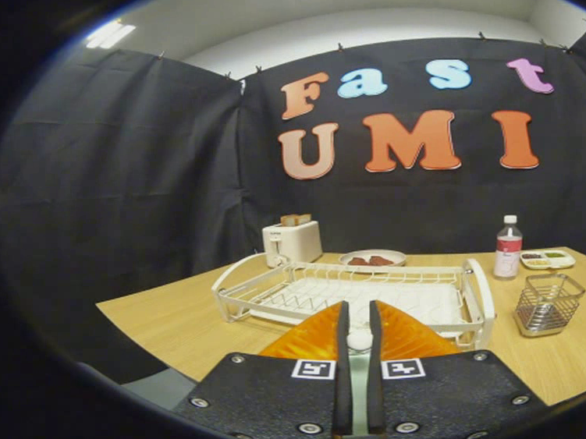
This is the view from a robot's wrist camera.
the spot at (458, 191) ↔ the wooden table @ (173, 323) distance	91.9 cm.
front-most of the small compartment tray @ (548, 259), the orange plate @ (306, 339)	The orange plate.
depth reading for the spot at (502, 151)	61.4 cm.
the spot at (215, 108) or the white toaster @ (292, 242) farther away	The spot at (215, 108).
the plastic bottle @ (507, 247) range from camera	41.1 cm.
